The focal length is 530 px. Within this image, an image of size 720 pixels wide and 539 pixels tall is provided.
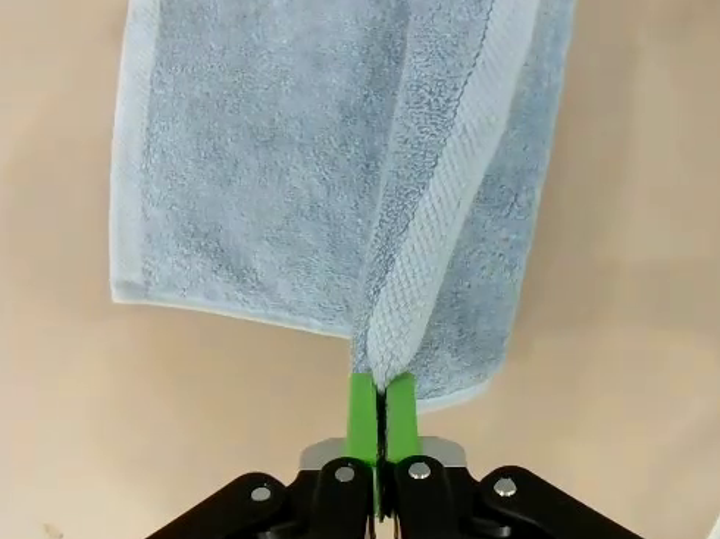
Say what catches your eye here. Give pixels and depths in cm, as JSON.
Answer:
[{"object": "towel", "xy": [329, 124], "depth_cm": 23.6}]

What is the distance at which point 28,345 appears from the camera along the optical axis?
0.972ft

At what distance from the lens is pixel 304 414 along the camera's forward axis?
284 mm

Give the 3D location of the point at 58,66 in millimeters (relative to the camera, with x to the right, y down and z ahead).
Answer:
(-166, -110, 245)

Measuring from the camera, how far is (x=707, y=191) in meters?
0.227

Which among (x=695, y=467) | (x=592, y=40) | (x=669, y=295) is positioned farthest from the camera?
(x=695, y=467)

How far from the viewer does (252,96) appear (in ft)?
0.778

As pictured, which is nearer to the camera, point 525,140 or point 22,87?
point 525,140

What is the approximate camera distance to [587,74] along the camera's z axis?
220 millimetres

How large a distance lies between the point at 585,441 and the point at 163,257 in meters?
0.252

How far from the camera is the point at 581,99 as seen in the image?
223mm

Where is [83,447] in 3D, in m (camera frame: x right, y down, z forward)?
(-0.188, 0.120, 0.313)

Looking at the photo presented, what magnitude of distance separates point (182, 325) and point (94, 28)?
167mm

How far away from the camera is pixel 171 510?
1.045 ft

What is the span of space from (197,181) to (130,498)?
0.227m

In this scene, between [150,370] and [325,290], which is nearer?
[325,290]

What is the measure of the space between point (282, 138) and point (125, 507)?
0.900ft

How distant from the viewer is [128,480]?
316 millimetres
